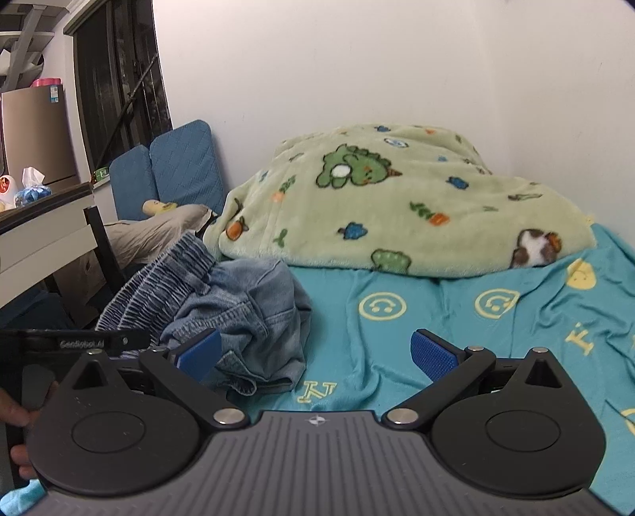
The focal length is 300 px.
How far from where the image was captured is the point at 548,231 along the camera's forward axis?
38.3cm

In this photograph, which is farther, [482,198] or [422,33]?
[422,33]

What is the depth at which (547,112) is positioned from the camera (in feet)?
1.968

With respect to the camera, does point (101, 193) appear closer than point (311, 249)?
No

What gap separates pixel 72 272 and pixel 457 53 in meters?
1.796

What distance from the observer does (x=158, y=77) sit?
1.163m

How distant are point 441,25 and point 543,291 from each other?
1071 mm

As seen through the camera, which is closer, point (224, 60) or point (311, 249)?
point (311, 249)

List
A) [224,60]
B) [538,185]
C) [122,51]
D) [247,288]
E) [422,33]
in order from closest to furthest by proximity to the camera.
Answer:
[247,288], [538,185], [422,33], [224,60], [122,51]

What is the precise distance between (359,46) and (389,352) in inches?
43.16

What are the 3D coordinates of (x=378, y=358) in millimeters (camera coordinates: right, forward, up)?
(66, 317, -111)

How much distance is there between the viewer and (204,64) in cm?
103.3

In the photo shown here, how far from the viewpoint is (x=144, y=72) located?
117.5 cm

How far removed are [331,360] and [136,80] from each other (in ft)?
5.814

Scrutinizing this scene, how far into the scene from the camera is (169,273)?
0.265 metres

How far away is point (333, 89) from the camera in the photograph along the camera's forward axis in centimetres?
100.6

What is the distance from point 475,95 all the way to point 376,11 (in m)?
0.507

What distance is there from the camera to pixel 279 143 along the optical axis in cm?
104.2

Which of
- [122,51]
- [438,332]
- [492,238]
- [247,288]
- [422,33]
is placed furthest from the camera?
[122,51]

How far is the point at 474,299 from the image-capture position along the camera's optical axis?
1.286 feet

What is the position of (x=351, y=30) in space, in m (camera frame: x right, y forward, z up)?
(0.125, 0.885, 0.887)

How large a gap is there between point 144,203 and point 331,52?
102.2 centimetres

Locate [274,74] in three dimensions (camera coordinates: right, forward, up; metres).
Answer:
(-0.180, 1.014, 0.748)
